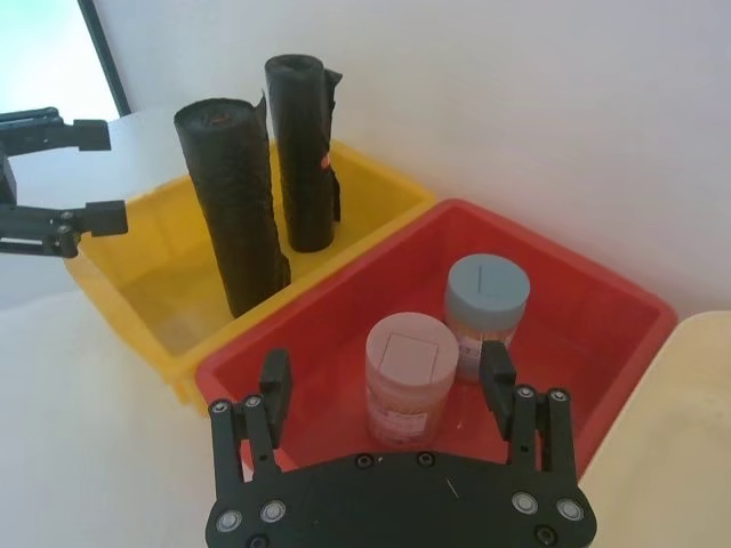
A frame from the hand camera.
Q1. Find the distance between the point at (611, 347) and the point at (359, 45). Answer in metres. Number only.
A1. 0.322

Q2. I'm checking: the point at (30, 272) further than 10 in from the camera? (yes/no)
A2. Yes.

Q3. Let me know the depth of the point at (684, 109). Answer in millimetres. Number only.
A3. 251

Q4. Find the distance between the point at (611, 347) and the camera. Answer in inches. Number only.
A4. 12.2

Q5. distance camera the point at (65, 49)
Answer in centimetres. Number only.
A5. 72.6

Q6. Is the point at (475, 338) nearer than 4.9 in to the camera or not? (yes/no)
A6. No.

